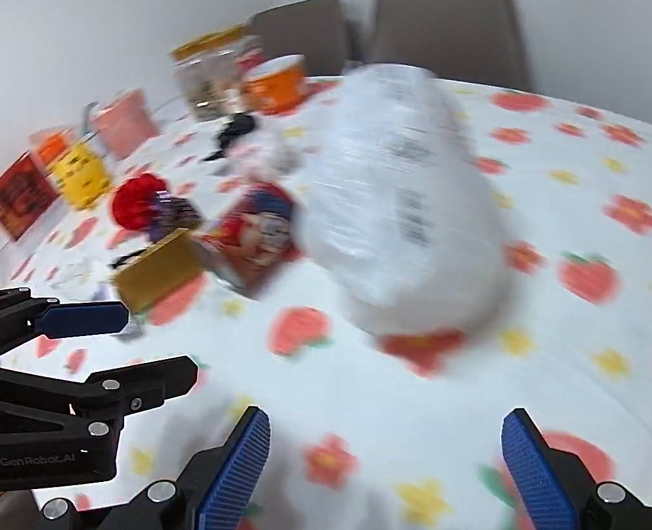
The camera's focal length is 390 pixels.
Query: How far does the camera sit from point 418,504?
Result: 186 mm.
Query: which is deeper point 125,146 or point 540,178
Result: Point 125,146.
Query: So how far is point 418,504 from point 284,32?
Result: 1317 mm.
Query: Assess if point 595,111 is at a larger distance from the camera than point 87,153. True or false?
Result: False.
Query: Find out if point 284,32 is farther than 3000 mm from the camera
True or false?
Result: False.
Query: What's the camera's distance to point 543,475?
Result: 73 mm.
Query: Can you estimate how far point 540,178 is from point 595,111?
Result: 210 mm.
